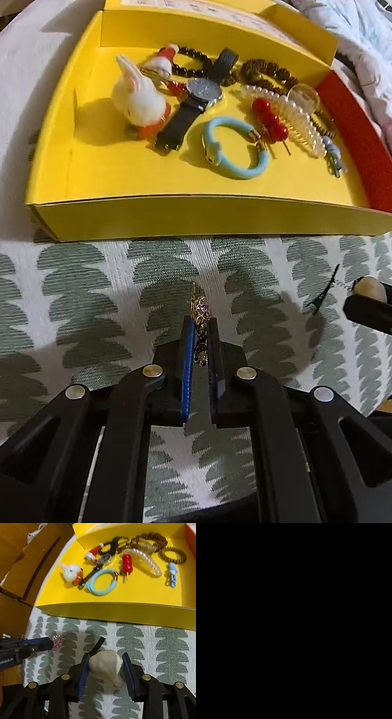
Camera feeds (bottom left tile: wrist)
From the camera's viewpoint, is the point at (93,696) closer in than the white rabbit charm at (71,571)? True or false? true
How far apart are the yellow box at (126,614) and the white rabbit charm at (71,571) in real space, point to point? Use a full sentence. The distance of the yellow box at (126,614) from the white rabbit charm at (71,571) is about 16.3 centimeters.
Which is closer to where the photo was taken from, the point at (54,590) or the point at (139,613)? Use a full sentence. Between the point at (54,590) and the point at (139,613), the one that comes first in depth is the point at (139,613).
